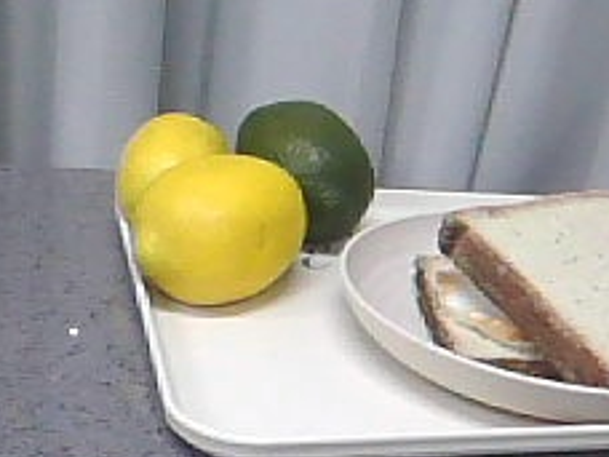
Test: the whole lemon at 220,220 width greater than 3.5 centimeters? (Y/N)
Y.

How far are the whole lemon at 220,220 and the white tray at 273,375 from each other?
Approx. 7.1 centimeters.

